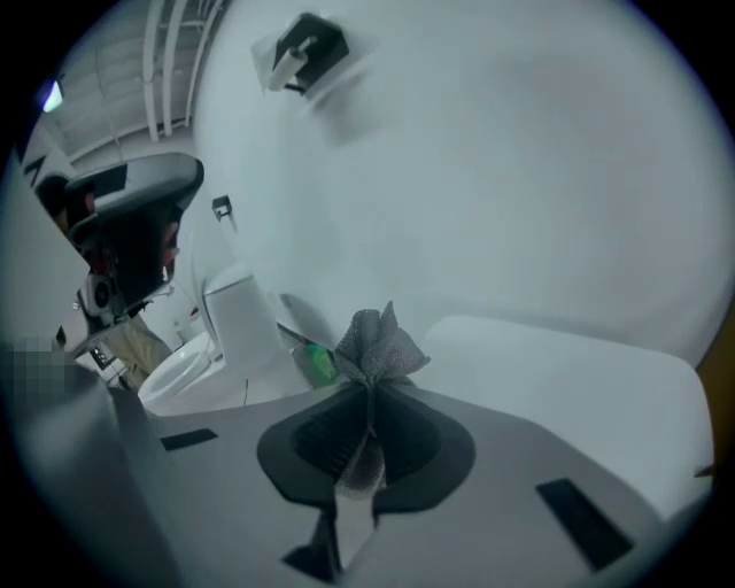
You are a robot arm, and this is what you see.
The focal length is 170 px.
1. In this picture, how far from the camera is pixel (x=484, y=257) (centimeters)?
Its depth is about 25.7 centimeters.
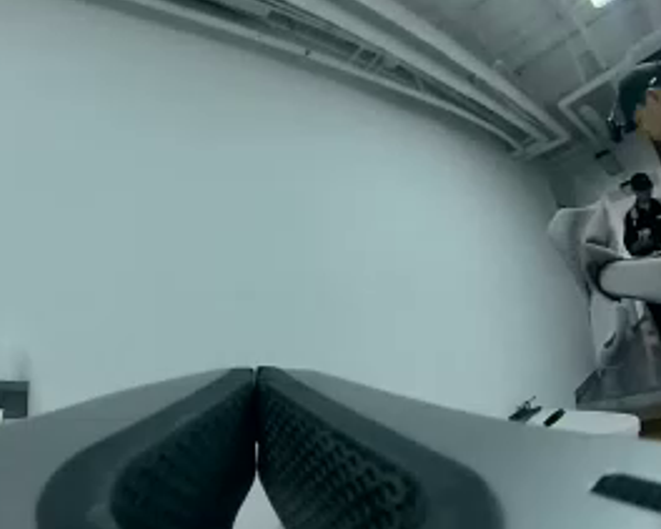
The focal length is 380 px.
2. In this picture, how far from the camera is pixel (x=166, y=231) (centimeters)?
Its depth is about 118.5 centimeters.
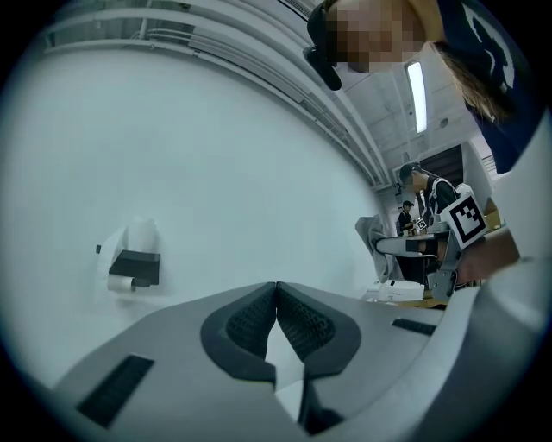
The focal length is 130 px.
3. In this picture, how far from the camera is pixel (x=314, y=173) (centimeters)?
Its depth is about 109.3 centimeters.
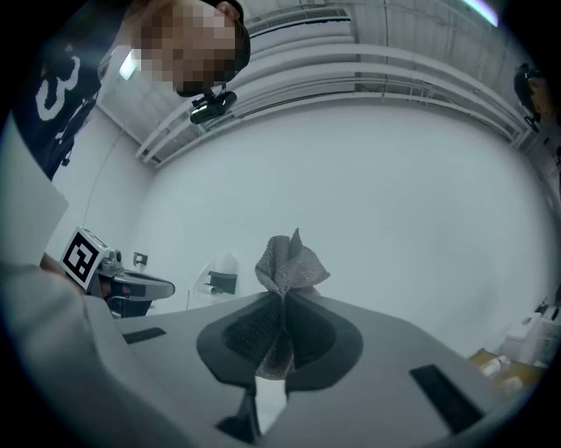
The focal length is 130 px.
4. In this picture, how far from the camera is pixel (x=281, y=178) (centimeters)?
Its depth is about 80.2 centimeters.
